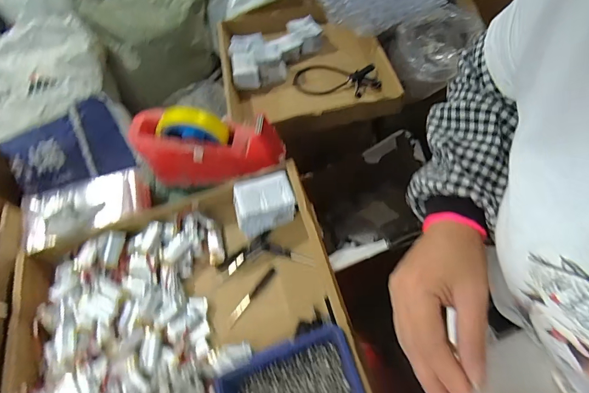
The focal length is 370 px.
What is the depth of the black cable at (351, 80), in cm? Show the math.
Endpoints: (292, 83), (380, 80)
Physical size ~ 20.8 cm
Apparent size = sqrt((380 - 292)**2 + (83 - 80)**2) = 88 px
Depth = focal length * physical size / apparent size = 370 * 20.8 / 88 = 87.5 cm
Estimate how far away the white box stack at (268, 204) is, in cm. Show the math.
Endpoints: (235, 213), (295, 196)
Physical size ~ 8.7 cm
Apparent size = sqrt((295 - 235)**2 + (213 - 196)**2) = 62 px
Depth = focal length * physical size / apparent size = 370 * 8.7 / 62 = 51.9 cm
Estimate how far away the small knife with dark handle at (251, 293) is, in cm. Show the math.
Endpoints: (274, 268), (230, 321)
Physical size ~ 8.9 cm
Apparent size = sqrt((274 - 230)**2 + (321 - 268)**2) = 69 px
Depth = focal length * physical size / apparent size = 370 * 8.9 / 69 = 47.7 cm
